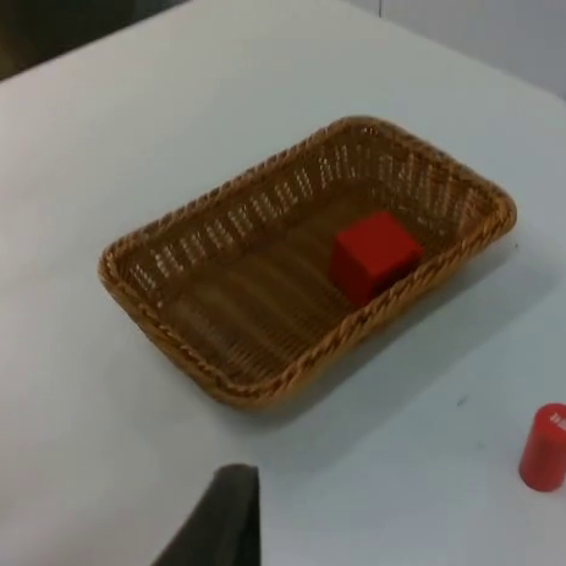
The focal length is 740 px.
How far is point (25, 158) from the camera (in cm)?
76.8
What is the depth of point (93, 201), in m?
0.717
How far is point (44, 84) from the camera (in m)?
0.866
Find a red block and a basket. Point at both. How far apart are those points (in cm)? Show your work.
Red block: at (373, 253), depth ~ 55.6 cm
Basket: at (224, 284), depth ~ 61.8 cm
Gap across the image ~ 11.9 cm
Depth gap = 61.8 - 55.6 = 6.2 cm
Total distance = sqrt(gap across the image**2 + depth gap**2) = sqrt(11.9**2 + 6.2**2) = 13.4 cm
